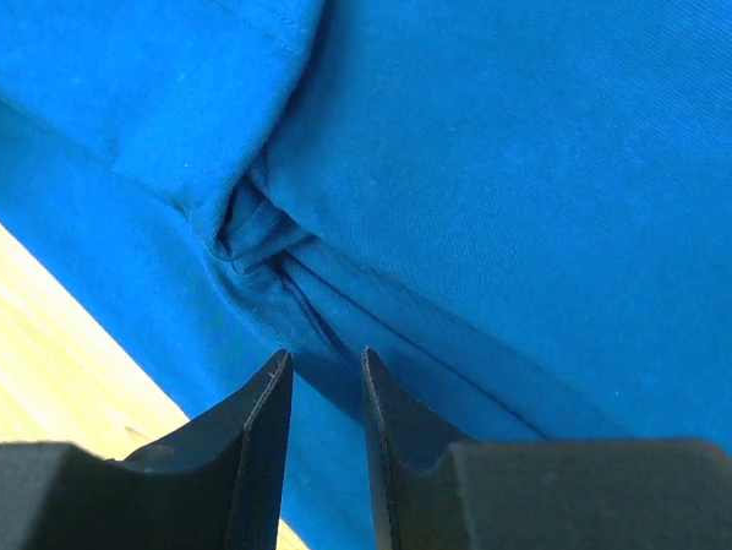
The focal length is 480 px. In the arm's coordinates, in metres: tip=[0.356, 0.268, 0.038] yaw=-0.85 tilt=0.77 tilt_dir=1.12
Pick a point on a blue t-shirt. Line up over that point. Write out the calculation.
Blue t-shirt: at (478, 190)
Going straight down, the gripper lands at: (338, 349)
Offset right in the image: about 0.043 m
Offset up in the image: about 0.051 m
Image right, in the arm's axes = (cos(yaw), sin(yaw)) = (cos(-0.85), sin(-0.85)) = (0.660, -0.751)
Image up, in the arm's axes = (-sin(yaw), cos(yaw)) = (0.751, 0.660)
Move = offset right * image right + offset up * image up = 0.043 * (0.660, -0.751) + 0.051 * (0.751, 0.660) = (0.067, 0.001) m
New position = tip + move = (0.356, 0.268) + (0.067, 0.001) = (0.423, 0.269) m
Distance to move = sqrt(0.067^2 + 0.001^2) = 0.067 m
Lined up before the move (within 0.02 m)? 0.067 >= 0.02, so no
